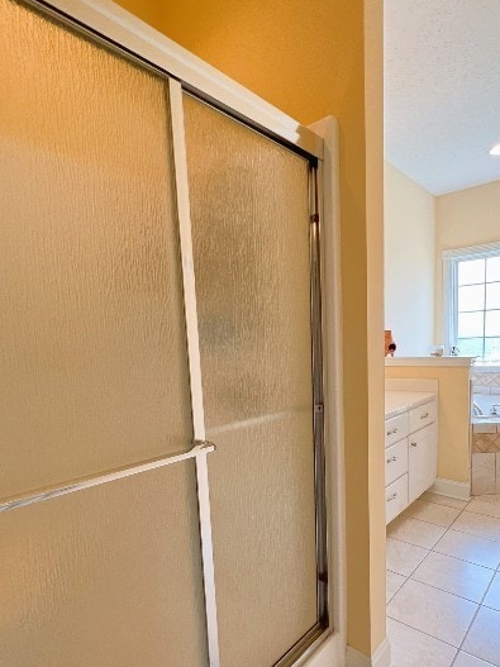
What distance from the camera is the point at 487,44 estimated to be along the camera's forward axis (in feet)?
7.73

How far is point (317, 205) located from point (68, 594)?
1.20 meters

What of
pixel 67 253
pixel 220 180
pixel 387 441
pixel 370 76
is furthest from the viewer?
pixel 387 441

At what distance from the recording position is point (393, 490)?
6.83ft

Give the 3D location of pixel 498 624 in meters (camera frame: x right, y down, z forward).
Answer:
(1.05, 1.23, 1.37)

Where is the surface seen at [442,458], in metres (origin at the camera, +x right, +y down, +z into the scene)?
(1.46, 0.97, 2.67)

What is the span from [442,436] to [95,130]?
2.79 m

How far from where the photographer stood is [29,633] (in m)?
0.58

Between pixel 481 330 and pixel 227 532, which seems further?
pixel 481 330

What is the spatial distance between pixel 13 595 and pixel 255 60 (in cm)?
169

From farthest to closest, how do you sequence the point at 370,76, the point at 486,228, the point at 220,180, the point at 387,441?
the point at 486,228 > the point at 387,441 > the point at 370,76 > the point at 220,180

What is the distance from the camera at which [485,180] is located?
4.14 metres

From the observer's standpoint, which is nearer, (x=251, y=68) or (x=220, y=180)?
(x=220, y=180)

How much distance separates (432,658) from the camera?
4.02ft

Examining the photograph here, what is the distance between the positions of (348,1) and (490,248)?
3.69 m

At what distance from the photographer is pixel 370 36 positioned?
122 cm

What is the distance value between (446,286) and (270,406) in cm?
405

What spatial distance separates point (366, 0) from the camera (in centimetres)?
122

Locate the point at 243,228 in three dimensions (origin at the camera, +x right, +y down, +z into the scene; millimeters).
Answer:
(-14, -263, 1064)

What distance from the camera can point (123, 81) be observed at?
2.72 ft

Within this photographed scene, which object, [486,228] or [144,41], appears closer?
[144,41]

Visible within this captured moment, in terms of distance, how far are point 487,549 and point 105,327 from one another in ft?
7.76

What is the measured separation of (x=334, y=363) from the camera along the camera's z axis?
1.21 metres
